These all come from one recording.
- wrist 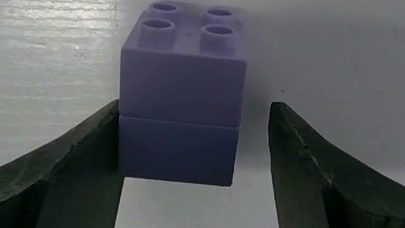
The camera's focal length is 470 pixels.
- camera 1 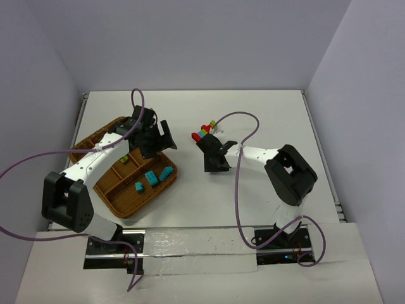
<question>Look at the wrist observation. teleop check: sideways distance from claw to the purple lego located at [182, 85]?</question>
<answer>It comes to 3 mm left.</answer>
